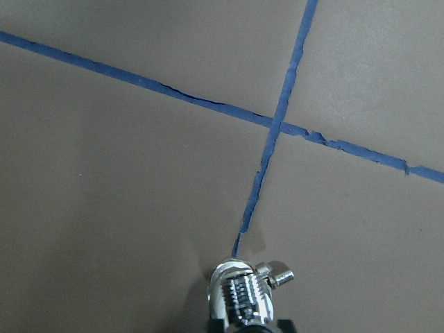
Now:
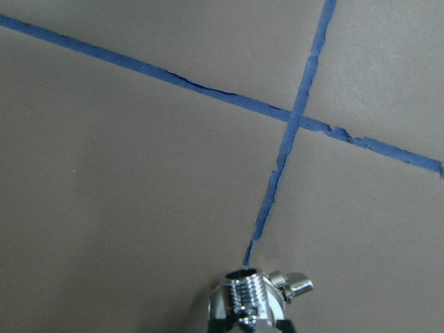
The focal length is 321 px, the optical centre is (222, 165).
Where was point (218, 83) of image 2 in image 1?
[207, 94]
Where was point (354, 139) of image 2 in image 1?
[328, 141]
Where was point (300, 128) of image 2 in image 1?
[281, 133]
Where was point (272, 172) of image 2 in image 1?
[257, 172]
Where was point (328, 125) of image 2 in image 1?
[306, 130]
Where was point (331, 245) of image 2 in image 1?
[309, 236]
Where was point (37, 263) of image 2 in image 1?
[49, 258]
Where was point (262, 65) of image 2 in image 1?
[246, 77]
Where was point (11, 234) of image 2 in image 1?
[24, 232]
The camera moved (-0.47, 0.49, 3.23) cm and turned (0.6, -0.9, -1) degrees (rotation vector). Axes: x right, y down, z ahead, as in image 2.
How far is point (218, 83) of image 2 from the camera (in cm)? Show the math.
Same point in image 1: (207, 94)
Lens distortion: small
Corrected for the turn = (207, 94) rotated by (-0.6, 0.9, 1) degrees = (213, 97)
Shift in y = 97 - 83 = 14 px
Pixels from centre = 97 - 165 = -68 px
Depth = (focal length * move down - pixels from centre * move ahead) / shift = (321 * 0.49 - (-68) * 3.23) / 14 = (157.29 - (-219.64)) / 14 = 376.93 / 14 = 26.9 cm
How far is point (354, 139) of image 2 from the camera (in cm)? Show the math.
Same point in image 1: (328, 141)
Lens distortion: small
Corrected for the turn = (328, 141) rotated by (-0.6, 0.9, 1) degrees = (334, 146)
Shift in x = 334 - 354 = -20 px
Pixels from centre = 334 - 222 = 112 px
Depth = (focal length * move right - pixels from centre * move ahead) / shift = (321 * (-0.47) - 112 * 3.23) / (-20) = (-150.87 - 361.76) / (-20) = -512.63 / (-20) = 25.6 cm
